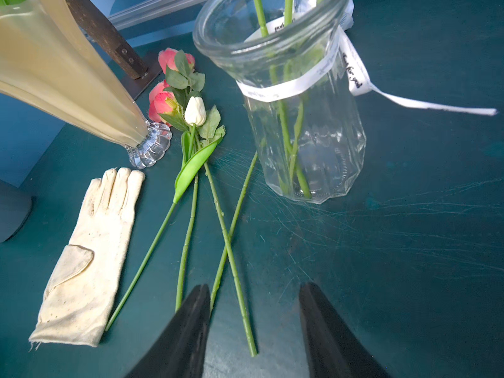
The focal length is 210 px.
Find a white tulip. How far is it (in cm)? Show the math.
Pixel: (196, 116)
Edges: (194, 123), (198, 97)
Apparent span = sqrt((198 - 194)^2 + (123 - 97)^2) = 26 px
True span ≈ 4.2 cm
Distance from the camera = focal length * true span / apparent span = 210 * 4.2 / 26 = 33.9 cm
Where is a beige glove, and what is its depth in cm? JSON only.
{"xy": [80, 290], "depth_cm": 30.6}
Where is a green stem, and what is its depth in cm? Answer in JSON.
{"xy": [116, 312], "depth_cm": 27.3}
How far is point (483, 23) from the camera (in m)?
0.265
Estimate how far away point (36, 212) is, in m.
0.462
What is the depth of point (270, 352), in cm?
19.6
